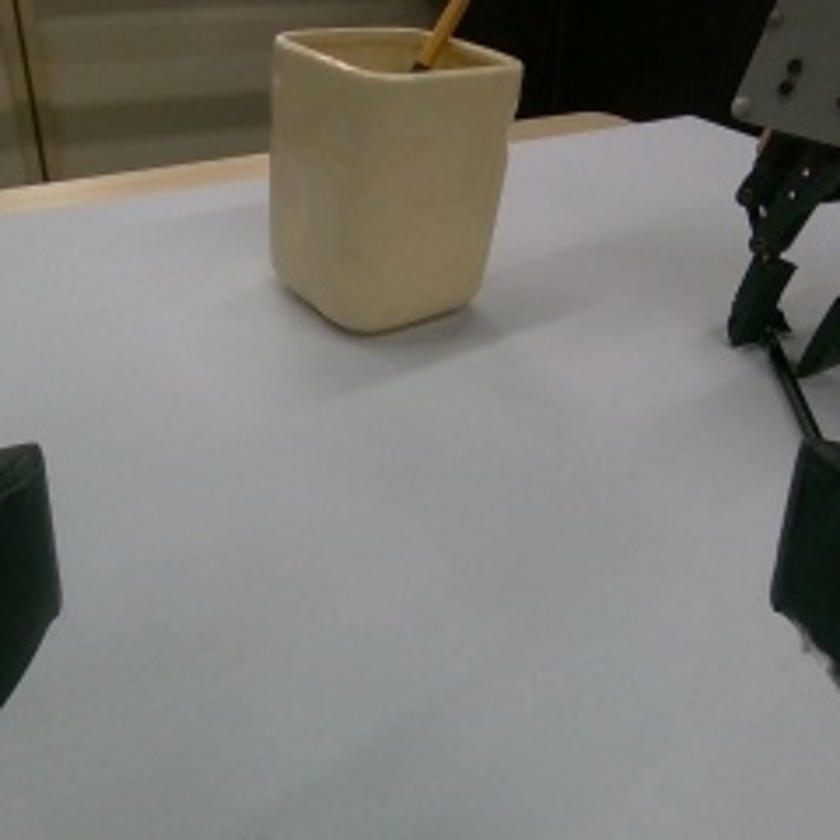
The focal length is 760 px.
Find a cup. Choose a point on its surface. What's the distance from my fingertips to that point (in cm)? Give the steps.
Where the fingertips would meet: at (405, 470), depth ≈ 11.4 cm
Cup: at (386, 131), depth ≈ 27.6 cm
Forward = object depth - fingertip depth = 27.6 - 11.4 = 16.2 cm
Right of the fingertips ≈ 0.7 cm
Down from the fingertips ≈ -11.3 cm
Straight-line distance = sqrt(forward^2 + right^2 + down^2) = sqrt(16.2^2 + 0.7^2 + (-11.3)^2) = 19.8 cm
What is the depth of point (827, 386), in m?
0.330
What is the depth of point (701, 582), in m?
0.233
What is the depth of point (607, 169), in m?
0.547
